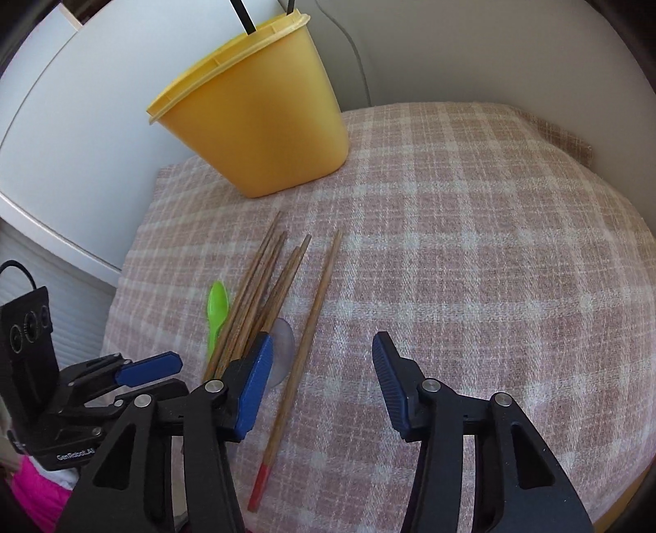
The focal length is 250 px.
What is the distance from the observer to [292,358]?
5.64 inches

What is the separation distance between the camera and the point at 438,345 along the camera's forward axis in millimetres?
118

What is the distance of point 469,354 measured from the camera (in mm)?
108

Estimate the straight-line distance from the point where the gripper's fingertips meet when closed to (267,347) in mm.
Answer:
35

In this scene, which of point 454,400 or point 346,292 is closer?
point 454,400

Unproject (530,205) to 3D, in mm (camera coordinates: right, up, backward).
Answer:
(136, 44, -121)

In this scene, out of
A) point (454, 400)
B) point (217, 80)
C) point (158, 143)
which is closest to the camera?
point (454, 400)

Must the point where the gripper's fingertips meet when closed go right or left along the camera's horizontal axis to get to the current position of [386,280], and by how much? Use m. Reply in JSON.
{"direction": "right", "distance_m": 0.035}

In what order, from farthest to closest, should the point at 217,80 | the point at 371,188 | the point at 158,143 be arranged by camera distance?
the point at 158,143
the point at 371,188
the point at 217,80

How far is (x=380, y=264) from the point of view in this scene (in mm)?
149

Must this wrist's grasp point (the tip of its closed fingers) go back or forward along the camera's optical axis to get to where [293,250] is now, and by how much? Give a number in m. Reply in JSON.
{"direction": "forward", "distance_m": 0.050}

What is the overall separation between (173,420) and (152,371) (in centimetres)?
10.9

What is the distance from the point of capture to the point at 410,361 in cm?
8.8

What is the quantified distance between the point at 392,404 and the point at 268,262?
13.2 centimetres

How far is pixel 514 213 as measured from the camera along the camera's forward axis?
12.5cm

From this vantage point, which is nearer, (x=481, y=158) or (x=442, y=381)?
(x=442, y=381)

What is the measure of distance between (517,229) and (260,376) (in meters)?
0.16

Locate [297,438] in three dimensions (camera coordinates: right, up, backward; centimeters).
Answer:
(-1.5, -9.7, -12.3)

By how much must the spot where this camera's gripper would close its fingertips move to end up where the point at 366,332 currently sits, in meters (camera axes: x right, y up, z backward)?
(0.023, 0.003, -0.007)

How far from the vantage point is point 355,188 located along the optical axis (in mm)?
180

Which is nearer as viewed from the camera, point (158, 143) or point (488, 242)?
point (488, 242)

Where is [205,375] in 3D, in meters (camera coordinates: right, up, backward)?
(-0.086, -0.076, -0.158)

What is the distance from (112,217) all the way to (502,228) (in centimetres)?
54.5

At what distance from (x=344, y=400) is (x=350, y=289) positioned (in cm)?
6.5

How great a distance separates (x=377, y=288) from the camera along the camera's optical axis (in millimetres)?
144

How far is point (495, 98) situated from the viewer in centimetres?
18.1

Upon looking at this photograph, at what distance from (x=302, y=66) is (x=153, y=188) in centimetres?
39.3
